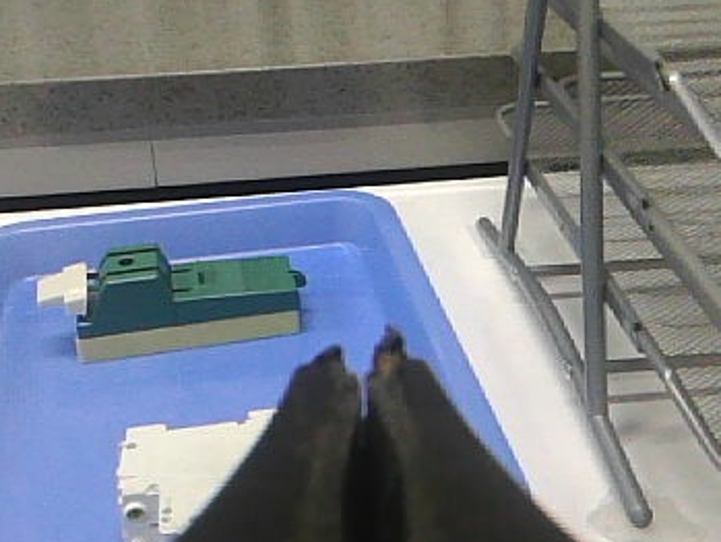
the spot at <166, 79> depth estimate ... 68.2 centimeters.
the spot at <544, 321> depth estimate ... 54.0 centimeters.
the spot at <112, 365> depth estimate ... 54.5 centimeters.
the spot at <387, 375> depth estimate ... 11.4 centimeters.
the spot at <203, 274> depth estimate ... 56.3 centimeters.
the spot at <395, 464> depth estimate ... 9.6 centimeters.
